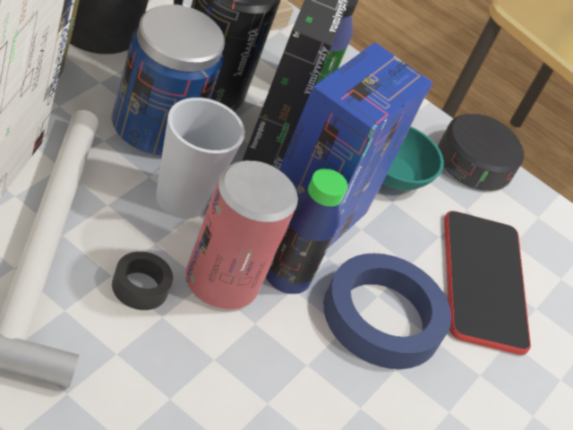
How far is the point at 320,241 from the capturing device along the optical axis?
102.7 cm

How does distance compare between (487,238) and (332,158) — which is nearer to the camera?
(332,158)

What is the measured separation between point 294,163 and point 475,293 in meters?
0.22

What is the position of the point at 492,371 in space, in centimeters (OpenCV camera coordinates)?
(18.3, 13.9, 108.4)

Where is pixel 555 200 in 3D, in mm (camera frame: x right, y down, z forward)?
(281, -15, 1273)

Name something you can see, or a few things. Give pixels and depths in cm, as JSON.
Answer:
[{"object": "cup", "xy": [192, 164], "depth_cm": 103.9}]

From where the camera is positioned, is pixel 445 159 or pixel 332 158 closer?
pixel 332 158

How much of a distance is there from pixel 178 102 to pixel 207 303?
0.577 ft

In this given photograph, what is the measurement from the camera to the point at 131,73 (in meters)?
1.09

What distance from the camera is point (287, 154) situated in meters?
1.06

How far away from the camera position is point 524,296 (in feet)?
3.77

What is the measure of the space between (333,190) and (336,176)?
0.02 m

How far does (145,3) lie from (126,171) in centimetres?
19.1

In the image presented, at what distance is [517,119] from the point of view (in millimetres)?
2701

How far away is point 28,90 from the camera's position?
984 millimetres

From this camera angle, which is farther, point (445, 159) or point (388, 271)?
point (445, 159)

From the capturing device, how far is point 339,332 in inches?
41.32

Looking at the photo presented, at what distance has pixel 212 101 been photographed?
107.2 cm
